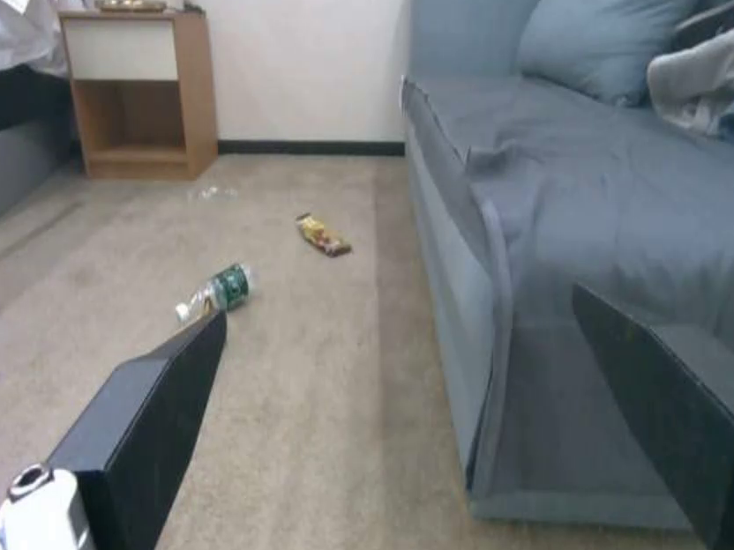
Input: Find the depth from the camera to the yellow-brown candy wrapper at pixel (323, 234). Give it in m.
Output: Close to 1.208m.
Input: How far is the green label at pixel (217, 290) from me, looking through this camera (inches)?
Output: 35.1in, roughly.
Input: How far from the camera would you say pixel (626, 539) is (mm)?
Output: About 528mm from the camera.
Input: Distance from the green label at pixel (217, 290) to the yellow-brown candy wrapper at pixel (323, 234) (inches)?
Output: Looks like 15.1in.
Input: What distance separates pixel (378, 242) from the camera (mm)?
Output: It's about 1208mm away.
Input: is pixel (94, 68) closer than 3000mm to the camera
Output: yes
